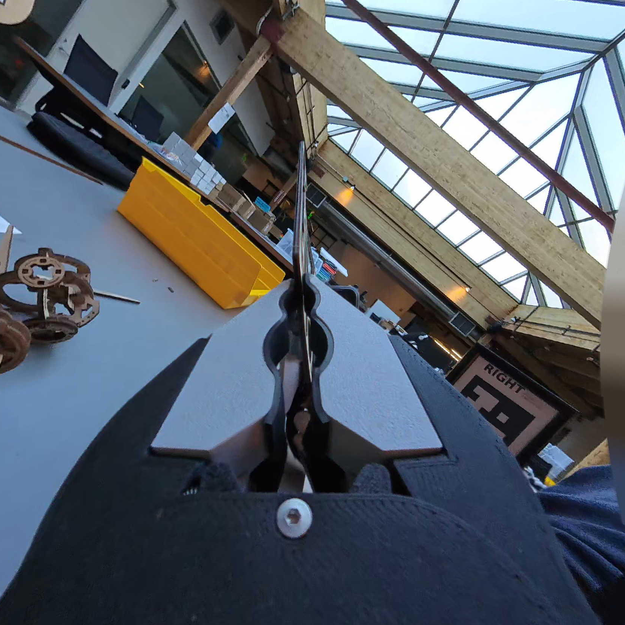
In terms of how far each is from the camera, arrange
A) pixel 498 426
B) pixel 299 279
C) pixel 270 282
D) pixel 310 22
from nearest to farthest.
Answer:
1. pixel 299 279
2. pixel 270 282
3. pixel 498 426
4. pixel 310 22

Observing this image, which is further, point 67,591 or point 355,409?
point 355,409

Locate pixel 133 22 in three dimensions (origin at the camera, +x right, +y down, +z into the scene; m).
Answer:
(-2.409, -3.890, 3.910)

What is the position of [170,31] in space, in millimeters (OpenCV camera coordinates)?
(-2106, -4134, 4321)

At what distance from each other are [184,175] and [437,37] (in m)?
5.05

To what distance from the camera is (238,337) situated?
0.10 metres

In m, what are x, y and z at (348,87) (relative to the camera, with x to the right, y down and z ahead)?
(0.485, -3.117, 4.173)

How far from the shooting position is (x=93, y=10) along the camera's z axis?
11.418 feet

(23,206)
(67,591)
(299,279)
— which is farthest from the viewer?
(23,206)

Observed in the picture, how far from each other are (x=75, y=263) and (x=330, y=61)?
5.25 m

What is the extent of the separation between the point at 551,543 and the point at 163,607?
0.201 feet

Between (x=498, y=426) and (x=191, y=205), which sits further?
(x=498, y=426)

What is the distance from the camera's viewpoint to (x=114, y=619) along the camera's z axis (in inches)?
1.58

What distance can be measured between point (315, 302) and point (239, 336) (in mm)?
33

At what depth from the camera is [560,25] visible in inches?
176.83

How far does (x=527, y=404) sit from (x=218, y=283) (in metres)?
0.76

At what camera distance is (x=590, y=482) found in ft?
1.03

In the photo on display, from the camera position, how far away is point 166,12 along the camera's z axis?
4.16 metres

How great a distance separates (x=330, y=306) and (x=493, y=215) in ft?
16.38

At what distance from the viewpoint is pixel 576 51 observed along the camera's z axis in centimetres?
478.8

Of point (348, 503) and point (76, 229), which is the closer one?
point (348, 503)

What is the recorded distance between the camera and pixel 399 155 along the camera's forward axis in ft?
14.18

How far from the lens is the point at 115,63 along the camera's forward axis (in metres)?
4.08
